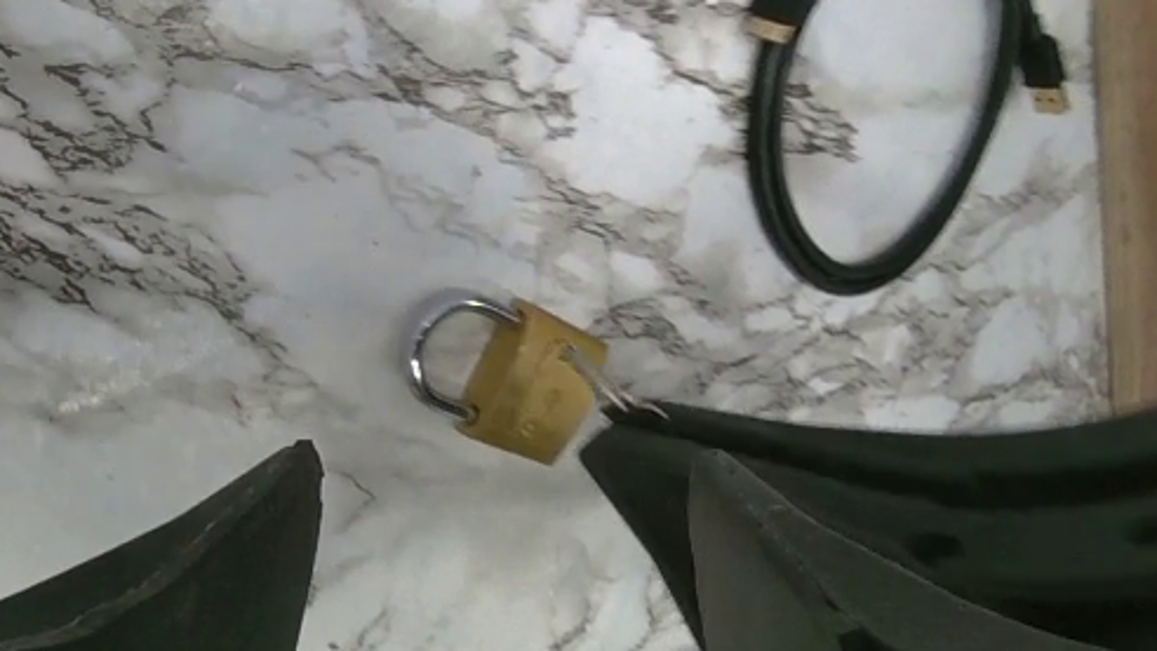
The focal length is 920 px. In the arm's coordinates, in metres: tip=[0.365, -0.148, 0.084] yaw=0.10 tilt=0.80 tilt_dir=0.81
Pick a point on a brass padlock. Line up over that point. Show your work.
Brass padlock: at (530, 398)
Going straight down, the gripper lands at: (307, 342)
Error right in the image ≈ 0.052 m
Error up in the image ≈ -0.024 m
Image right, in the arm's axes = (cos(yaw), sin(yaw)) = (cos(0.10), sin(0.10)) = (0.995, 0.100)
Image up, in the arm's axes = (-sin(yaw), cos(yaw)) = (-0.100, 0.995)
Move = error right × image right + error up × image up = 0.052 × (0.995, 0.100) + (-0.024) × (-0.100, 0.995) = (0.054, -0.019) m
Goal = tip + move = (0.365, -0.148) + (0.054, -0.019) = (0.419, -0.167) m
Length of the move = √(0.054² + (-0.019)²) = 0.057 m
Lined up before the move (within 0.02 m)? 0.057 ≥ 0.02, so no
